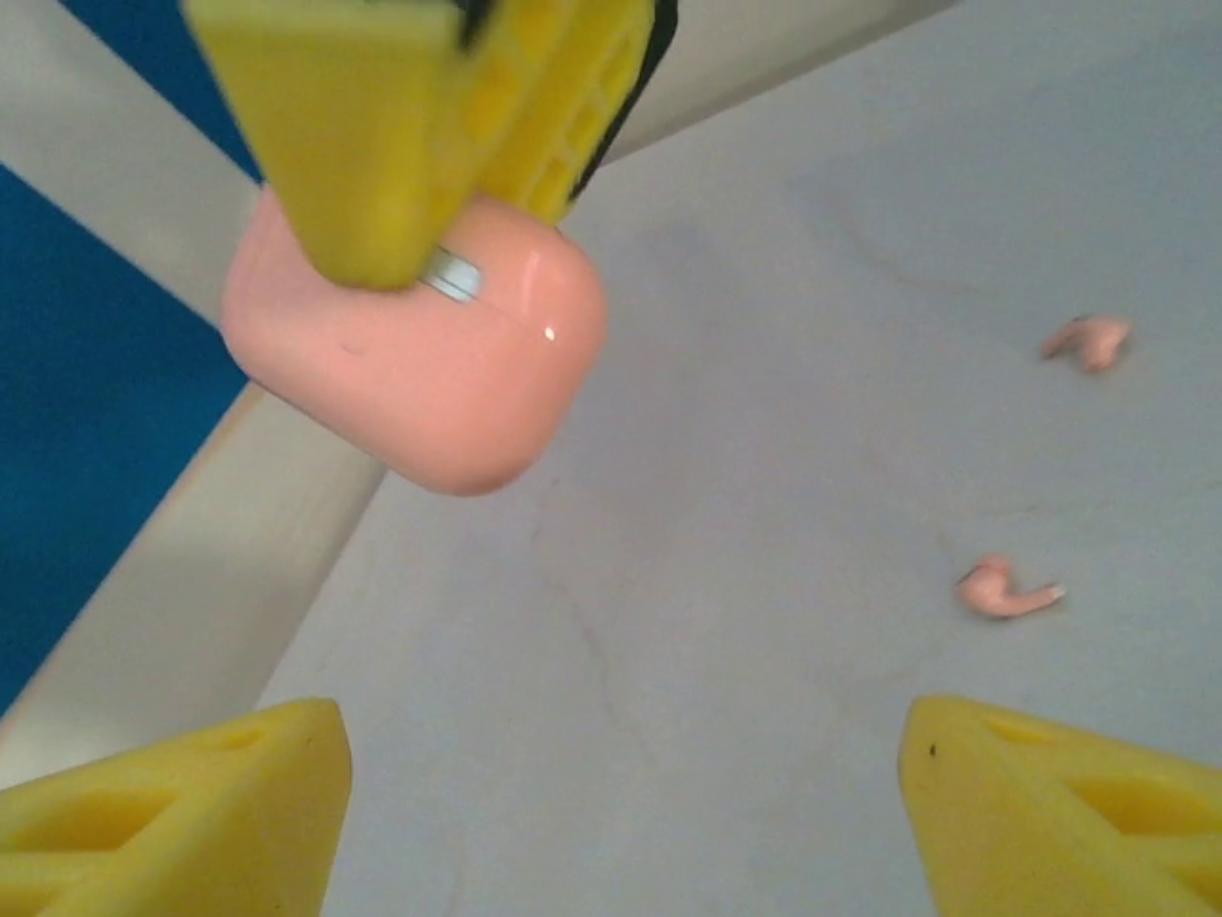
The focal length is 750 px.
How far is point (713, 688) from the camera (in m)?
0.32
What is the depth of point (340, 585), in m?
0.58
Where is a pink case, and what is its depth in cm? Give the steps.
Position in the image: (451, 383)
Edge pixels: (245, 235), (572, 398)
Size in the image = √((572 - 245)² + (398 - 235)²) = 365 px
Actual size ≈ 5.6 cm
Distance = focal length × actual size / size in the image = 750 × 5.6 / 365 = 11.5 cm
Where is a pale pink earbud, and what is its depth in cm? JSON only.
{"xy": [1096, 335], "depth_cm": 29.9}
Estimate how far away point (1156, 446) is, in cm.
27.2
